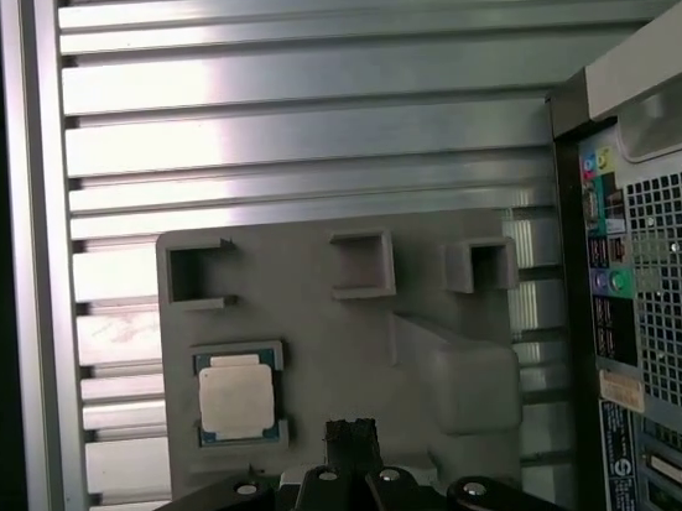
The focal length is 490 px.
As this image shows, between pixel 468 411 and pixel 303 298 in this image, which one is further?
pixel 303 298

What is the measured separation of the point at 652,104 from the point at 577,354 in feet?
0.486

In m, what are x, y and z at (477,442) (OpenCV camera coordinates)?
(0.085, 0.117, 0.311)

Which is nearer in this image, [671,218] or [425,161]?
[671,218]

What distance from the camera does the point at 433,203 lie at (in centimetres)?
31.8

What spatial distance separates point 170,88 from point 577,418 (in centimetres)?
32.9

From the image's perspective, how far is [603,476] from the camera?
30.7 centimetres

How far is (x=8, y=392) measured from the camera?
3.558 feet

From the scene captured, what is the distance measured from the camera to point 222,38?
310 mm

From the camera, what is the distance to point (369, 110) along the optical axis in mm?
315

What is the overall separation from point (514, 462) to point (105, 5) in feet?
1.286

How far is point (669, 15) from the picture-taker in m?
0.208

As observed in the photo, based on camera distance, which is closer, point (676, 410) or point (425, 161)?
point (676, 410)

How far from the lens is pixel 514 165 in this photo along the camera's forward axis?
0.323 meters

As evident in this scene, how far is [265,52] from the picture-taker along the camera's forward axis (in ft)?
1.023

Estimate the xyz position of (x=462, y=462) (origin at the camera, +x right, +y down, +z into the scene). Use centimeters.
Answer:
(7.6, 12.9, 31.0)

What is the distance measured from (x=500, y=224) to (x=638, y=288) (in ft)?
0.279
